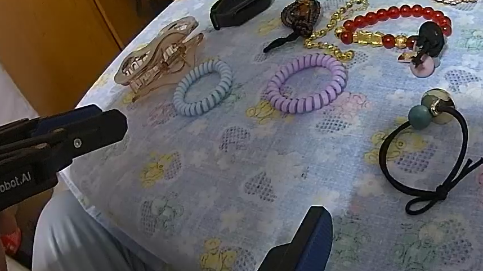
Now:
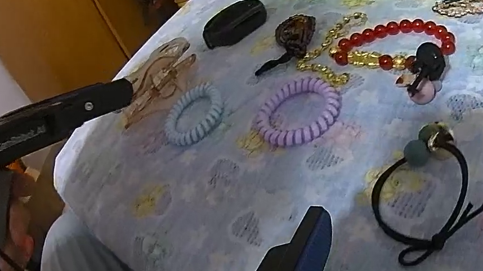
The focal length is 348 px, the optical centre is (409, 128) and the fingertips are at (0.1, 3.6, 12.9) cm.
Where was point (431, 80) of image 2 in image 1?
[431, 56]
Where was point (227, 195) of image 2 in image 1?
[238, 158]
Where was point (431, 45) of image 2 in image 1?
[432, 24]
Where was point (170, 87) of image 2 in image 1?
[179, 63]
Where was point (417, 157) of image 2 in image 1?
[421, 120]
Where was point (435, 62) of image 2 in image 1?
[436, 38]
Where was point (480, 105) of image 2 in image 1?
[475, 79]
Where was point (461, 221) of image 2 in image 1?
[462, 174]
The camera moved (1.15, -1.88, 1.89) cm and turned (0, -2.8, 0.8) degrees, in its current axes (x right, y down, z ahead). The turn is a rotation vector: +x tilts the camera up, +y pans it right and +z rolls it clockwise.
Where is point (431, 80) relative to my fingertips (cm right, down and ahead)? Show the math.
In image 1: (431, 56)
Lens distortion: small
Corrected for the turn = (431, 56) rotated by (0, 2.8, -0.8) degrees = (447, 55)
Shift in y = 55 - 80 = -25 px
Pixels from centre = 55 - 128 = -73 px
Depth = (focal length * move down - pixels from centre * move ahead) / shift = (348 * (-1.88) - (-73) * 1.89) / (-25) = (-654.24 - (-137.97)) / (-25) = -516.27 / (-25) = 20.7 cm
Right of the camera = (x - centre x) * depth / focal length = (431 - 409) * 20.7 / 348 = 1.3 cm
Down from the camera = (y - centre y) * depth / focal length = (80 - 128) * 20.7 / 348 = -2.9 cm
From the fingertips = (right, down, depth) - fingertips = (1.3, -2.9, 20.7) - (0.1, 3.6, 12.9) = (1.2, -6.5, 7.8) cm
Between the fingers? no
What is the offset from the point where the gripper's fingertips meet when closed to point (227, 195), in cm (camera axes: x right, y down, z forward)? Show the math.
In image 1: (238, 158)
Lens distortion: too large to triangulate
Depth: about 17.6 cm
Right of the camera: about -10.4 cm
Down from the camera: about 3.8 cm
From the fingertips = (right, down, depth) - fingertips = (-10.4, 3.8, 17.6) - (0.1, 3.6, 12.9) = (-10.5, 0.2, 4.7) cm
Between the fingers? no
